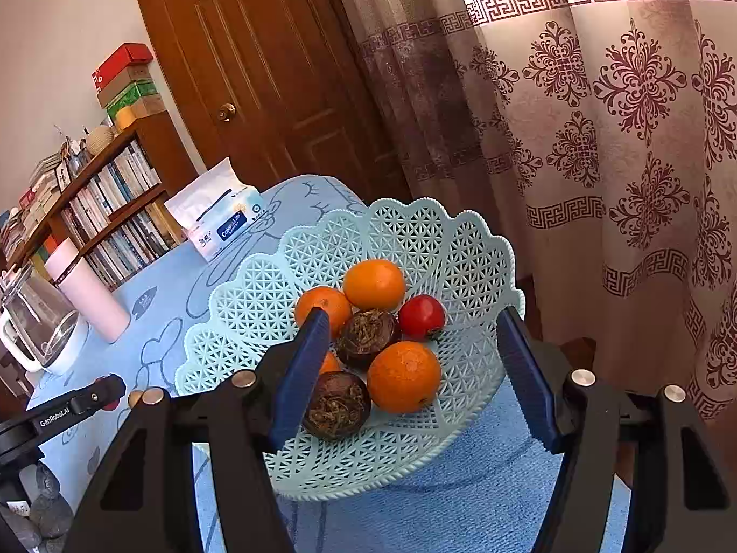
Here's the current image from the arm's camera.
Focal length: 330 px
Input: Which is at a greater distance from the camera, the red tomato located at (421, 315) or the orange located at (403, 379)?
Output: The red tomato.
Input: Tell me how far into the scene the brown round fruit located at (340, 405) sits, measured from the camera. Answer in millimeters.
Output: 145 mm.
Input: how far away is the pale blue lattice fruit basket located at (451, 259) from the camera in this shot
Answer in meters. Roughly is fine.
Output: 0.22 m.
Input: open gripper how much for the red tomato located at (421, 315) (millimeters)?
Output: 28 mm.
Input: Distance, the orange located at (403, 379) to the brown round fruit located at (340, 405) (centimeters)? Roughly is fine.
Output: 4 cm.
